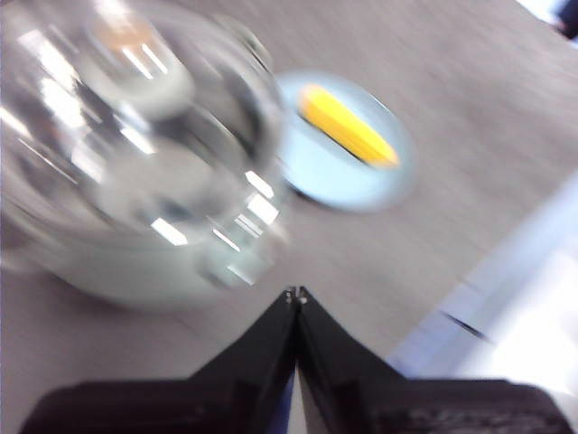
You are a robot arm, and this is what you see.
**Question:** Could you tell me how far apart the corn at (348, 127) and the spot at (429, 79) really are? Answer in a sentence.
**Answer:** Measured in 3D, the distance from the corn at (348, 127) to the spot at (429, 79) is 9.0in.

**Question:** Could you tell me how far apart the spot at (38, 408) and the plate at (316, 173) really are? Answer in a sentence.
**Answer:** Measured in 3D, the distance from the spot at (38, 408) to the plate at (316, 173) is 18.2in.

**Question:** Could you tell me how far apart the spot at (427, 70) and the spot at (316, 273) really are? Answer in a sentence.
**Answer:** Measured in 3D, the distance from the spot at (427, 70) to the spot at (316, 273) is 16.3in.

**Question:** Could you tell me how far apart the spot at (181, 19) and the spot at (482, 173) really are? Answer in a sentence.
**Answer:** Measured in 3D, the distance from the spot at (181, 19) to the spot at (482, 173) is 16.8in.

**Question:** Please tell me the depth of the plate at (316, 173) as seen from the camera. Answer in a sentence.
**Answer:** The camera is separated from the plate at (316, 173) by 19.9in.

**Question:** Is the spot at (38, 408) located more distant from the camera compared to the corn at (348, 127)?
**Answer:** no

**Question:** Depth of the spot at (429, 79) from the viewer? Answer in a sentence.
**Answer:** In camera coordinates, the spot at (429, 79) has a depth of 25.6in.

**Question:** What is the depth value of the spot at (125, 274)? Answer in a sentence.
**Answer:** From where the picture was taken, the spot at (125, 274) is about 12.4in away.

